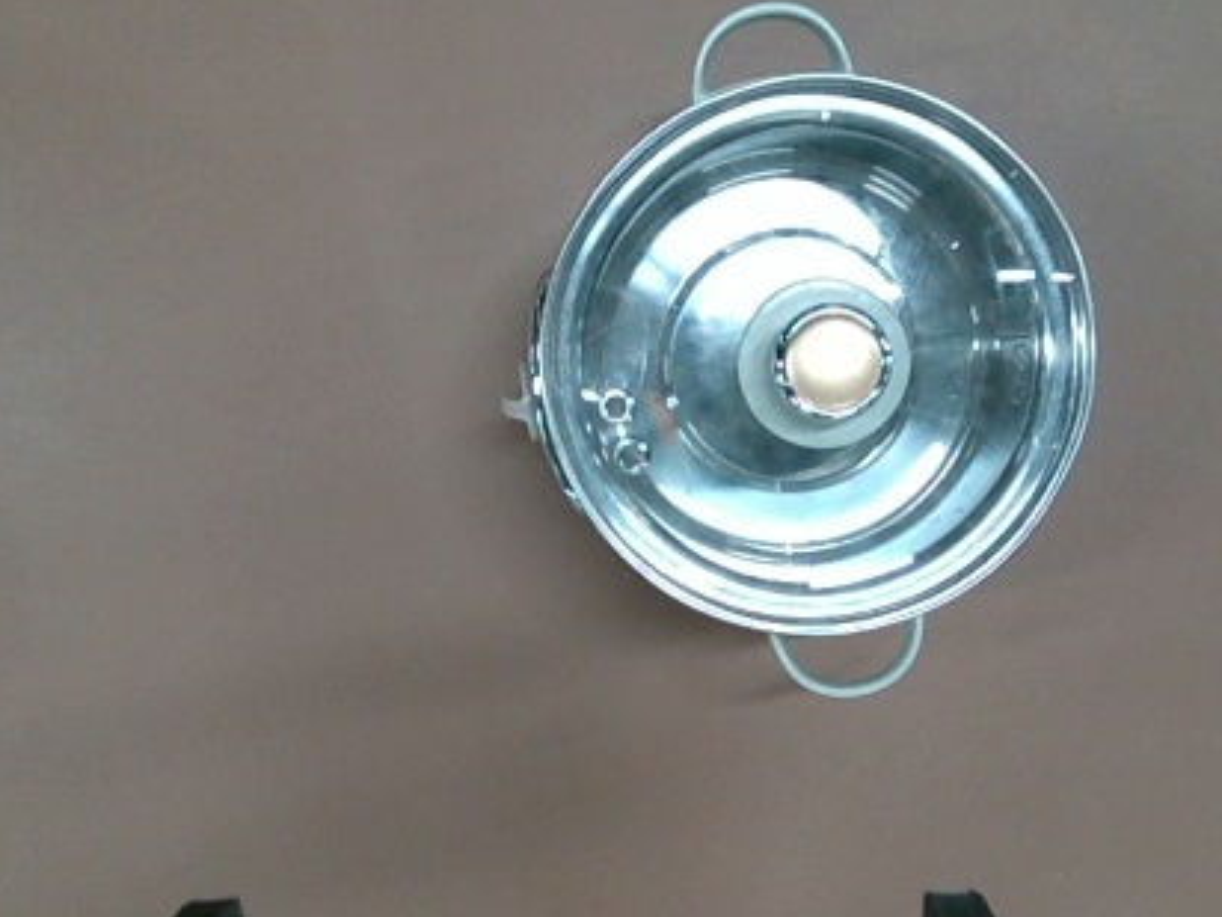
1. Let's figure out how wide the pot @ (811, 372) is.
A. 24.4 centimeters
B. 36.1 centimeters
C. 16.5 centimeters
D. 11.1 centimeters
A
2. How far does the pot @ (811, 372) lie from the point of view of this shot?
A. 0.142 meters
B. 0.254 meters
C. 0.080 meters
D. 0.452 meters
D
